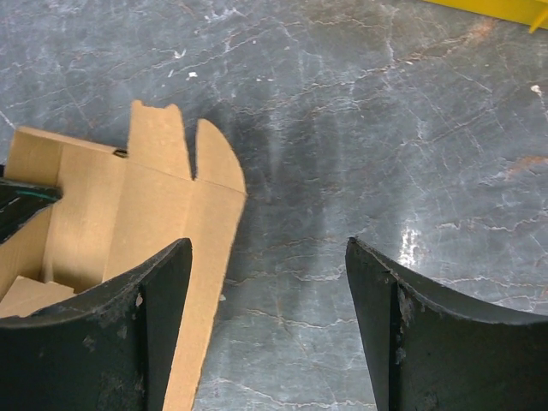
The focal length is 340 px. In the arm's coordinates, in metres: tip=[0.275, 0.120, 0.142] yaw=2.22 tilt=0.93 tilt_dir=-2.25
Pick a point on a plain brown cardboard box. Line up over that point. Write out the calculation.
Plain brown cardboard box: at (122, 209)
Where the gripper would land: (317, 228)
Error right in the picture ≈ -0.144 m
Error up in the picture ≈ 0.017 m
Picture right, in the arm's axes = (cos(yaw), sin(yaw)) = (cos(2.22), sin(2.22)) = (-0.605, 0.797)
Picture up, in the arm's axes = (-sin(yaw), cos(yaw)) = (-0.797, -0.605)
Move = error right × picture right + error up × picture up = -0.144 × (-0.605, 0.797) + 0.017 × (-0.797, -0.605) = (0.074, -0.125) m
New position = tip + move = (0.275, 0.120) + (0.074, -0.125) = (0.349, -0.005) m
Length of the move = √(0.074² + (-0.125)²) = 0.145 m
Lined up before the move (within 0.02 m)? 0.145 ≥ 0.02, so no
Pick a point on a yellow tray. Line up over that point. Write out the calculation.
Yellow tray: at (535, 19)
Where the gripper would land: (317, 228)
Error right in the picture ≈ 0.145 m
Error up in the picture ≈ 0.137 m
Picture right, in the arm's axes = (cos(yaw), sin(yaw)) = (cos(2.22), sin(2.22)) = (-0.605, 0.797)
Picture up, in the arm's axes = (-sin(yaw), cos(yaw)) = (-0.797, -0.605)
Move = error right × picture right + error up × picture up = 0.145 × (-0.605, 0.797) + 0.137 × (-0.797, -0.605) = (-0.197, 0.033) m
New position = tip + move = (0.275, 0.120) + (-0.197, 0.033) = (0.078, 0.153) m
Length of the move = √((-0.197)² + 0.033²) = 0.200 m
Lined up before the move (within 0.02 m)? 0.200 ≥ 0.02, so no
